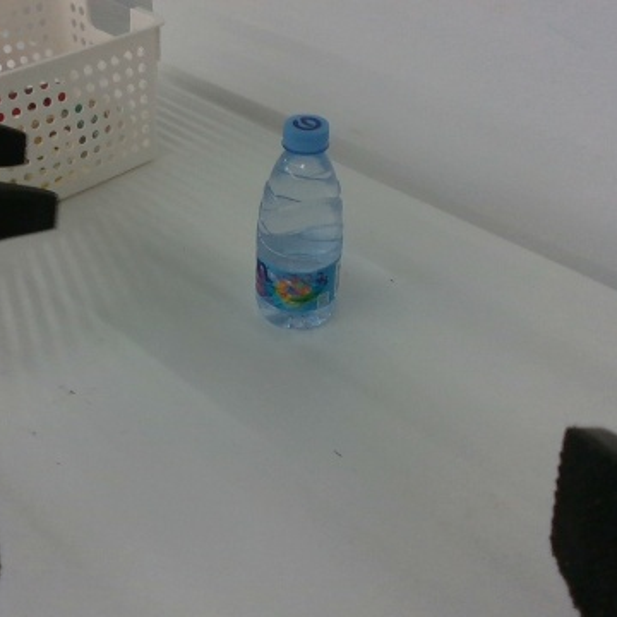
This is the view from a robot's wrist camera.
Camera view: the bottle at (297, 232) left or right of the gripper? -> For the bottle at (297, 232), it's right.
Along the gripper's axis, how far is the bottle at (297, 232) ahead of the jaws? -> That'd be 43.9 cm.
